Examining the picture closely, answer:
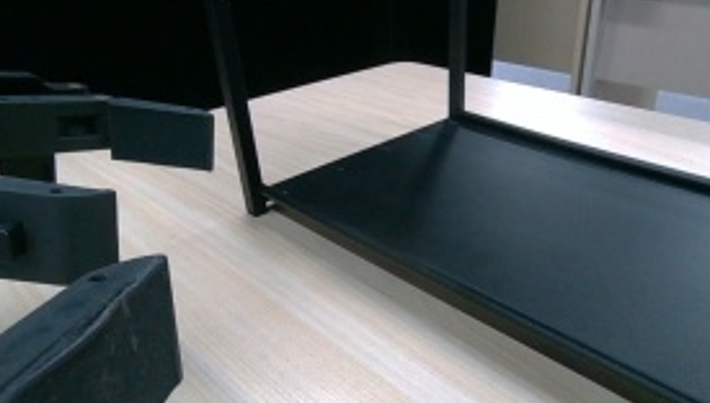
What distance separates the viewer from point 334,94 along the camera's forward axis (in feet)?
1.98

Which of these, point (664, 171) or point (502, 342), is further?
point (664, 171)

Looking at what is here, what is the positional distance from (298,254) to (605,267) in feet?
0.55

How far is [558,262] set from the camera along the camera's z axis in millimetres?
278

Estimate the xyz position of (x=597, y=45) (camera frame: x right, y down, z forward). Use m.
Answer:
(0.738, -0.474, 1.683)

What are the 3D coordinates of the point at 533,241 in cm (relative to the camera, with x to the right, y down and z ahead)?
(9.7, 2.2, 29.8)

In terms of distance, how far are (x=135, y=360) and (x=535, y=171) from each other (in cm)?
34.5

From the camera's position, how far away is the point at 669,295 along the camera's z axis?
248mm

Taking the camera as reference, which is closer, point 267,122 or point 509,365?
point 509,365

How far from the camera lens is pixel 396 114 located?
52.4 cm

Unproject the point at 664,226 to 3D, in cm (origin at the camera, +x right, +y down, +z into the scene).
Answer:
(17.6, 1.4, 30.6)

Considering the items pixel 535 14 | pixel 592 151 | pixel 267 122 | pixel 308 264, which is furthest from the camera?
pixel 535 14

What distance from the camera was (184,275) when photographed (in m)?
0.31

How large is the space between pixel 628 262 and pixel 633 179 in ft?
0.35

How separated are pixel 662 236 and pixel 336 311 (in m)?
0.18

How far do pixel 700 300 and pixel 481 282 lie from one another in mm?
101

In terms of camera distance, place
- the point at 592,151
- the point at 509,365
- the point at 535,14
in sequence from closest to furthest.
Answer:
the point at 509,365 < the point at 592,151 < the point at 535,14

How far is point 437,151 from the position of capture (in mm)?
430

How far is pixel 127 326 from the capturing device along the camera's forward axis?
0.251 feet

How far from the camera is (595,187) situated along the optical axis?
1.164 feet

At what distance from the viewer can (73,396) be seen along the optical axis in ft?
0.21

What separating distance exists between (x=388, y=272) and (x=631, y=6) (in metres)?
1.59

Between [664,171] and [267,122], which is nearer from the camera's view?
[664,171]
